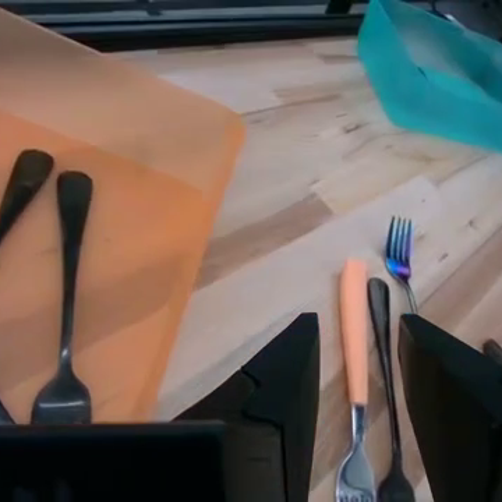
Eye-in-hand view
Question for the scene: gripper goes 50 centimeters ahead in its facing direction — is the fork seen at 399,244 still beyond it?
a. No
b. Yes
a
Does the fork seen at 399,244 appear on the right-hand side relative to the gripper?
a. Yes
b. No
a
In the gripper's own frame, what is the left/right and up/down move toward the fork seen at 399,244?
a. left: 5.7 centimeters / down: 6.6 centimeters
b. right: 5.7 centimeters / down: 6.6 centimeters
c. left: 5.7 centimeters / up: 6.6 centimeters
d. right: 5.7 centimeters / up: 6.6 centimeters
b
